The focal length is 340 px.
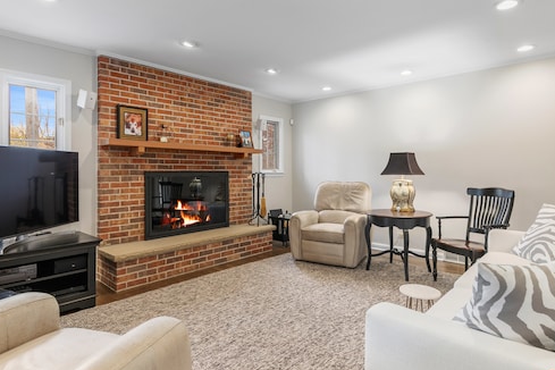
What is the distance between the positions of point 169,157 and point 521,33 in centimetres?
369

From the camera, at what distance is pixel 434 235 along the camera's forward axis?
173 inches

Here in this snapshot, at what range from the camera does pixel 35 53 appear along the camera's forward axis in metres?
3.02

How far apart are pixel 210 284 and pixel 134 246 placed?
862mm

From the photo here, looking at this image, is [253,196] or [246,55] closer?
[246,55]

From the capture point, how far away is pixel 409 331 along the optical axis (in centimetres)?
118

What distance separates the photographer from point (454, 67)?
3.86 m

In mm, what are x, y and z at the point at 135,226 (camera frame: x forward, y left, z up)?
(3688, 1540, -444)

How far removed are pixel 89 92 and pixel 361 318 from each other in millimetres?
3227

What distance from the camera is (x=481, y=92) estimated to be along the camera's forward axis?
3.89 m

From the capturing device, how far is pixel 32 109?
3067mm

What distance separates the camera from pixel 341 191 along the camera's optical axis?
456 centimetres

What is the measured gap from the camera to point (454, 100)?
410cm

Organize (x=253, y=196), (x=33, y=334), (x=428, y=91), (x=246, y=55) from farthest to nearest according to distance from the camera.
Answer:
(x=253, y=196) > (x=428, y=91) > (x=246, y=55) > (x=33, y=334)

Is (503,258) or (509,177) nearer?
(503,258)

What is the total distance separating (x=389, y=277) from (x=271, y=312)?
1.50 m

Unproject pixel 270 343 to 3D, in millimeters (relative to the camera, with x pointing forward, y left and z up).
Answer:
(2244, 46, -1017)

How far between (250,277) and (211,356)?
1500 millimetres

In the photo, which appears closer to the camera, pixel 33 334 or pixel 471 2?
pixel 33 334

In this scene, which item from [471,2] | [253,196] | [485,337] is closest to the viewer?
[485,337]

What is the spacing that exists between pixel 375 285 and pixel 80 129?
3271 millimetres

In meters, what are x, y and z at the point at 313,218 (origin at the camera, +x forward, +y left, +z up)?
(4.38, -0.46, -0.42)

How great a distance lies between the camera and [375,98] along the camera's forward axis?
478cm
